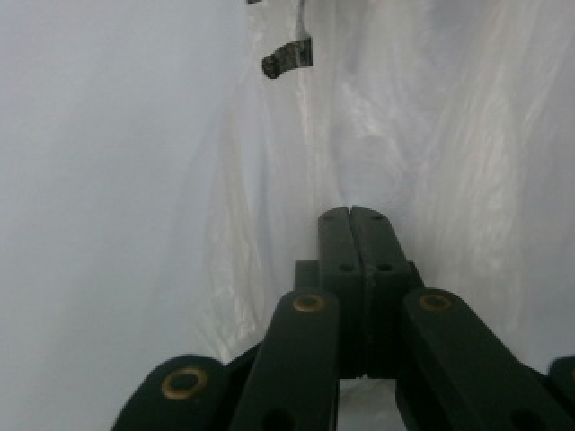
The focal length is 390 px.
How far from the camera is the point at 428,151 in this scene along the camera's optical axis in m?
0.115

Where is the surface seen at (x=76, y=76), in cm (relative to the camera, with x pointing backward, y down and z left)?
(-14.9, -5.2, 7.9)

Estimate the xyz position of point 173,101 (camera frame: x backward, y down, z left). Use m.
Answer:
(-0.140, -0.040, 0.040)

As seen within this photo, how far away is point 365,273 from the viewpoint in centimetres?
8.0

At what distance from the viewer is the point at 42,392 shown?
12.3 centimetres

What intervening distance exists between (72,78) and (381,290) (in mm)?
139

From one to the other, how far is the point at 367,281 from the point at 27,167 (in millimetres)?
129

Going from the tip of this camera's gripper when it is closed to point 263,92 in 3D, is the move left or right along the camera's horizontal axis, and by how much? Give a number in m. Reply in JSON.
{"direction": "left", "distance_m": 0.025}

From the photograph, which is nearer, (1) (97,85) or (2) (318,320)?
(2) (318,320)

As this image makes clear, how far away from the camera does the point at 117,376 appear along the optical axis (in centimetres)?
11.9

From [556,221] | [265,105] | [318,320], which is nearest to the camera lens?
[318,320]

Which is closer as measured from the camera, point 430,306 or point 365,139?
point 430,306

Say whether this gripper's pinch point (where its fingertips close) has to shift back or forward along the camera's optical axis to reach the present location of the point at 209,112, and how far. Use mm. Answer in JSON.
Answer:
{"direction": "forward", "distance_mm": 24}

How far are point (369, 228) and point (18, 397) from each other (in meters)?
0.119

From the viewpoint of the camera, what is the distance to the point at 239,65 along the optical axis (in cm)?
12.9

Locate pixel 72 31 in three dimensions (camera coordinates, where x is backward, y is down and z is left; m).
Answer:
(-0.155, -0.071, 0.083)

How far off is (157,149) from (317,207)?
0.199 ft

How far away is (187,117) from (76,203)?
0.048m

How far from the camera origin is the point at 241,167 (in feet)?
0.386

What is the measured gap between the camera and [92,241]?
5.19 inches

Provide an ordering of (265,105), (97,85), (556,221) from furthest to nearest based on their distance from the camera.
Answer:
1. (97,85)
2. (265,105)
3. (556,221)

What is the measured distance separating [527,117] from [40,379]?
6.61 inches

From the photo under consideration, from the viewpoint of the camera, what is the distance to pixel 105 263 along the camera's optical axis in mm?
129

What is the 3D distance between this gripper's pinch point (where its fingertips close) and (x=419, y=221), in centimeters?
2.2

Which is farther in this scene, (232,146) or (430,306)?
(232,146)

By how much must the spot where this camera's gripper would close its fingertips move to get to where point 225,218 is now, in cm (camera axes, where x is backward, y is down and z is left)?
(0.0, -0.6, 3.5)

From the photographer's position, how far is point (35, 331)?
0.128 meters
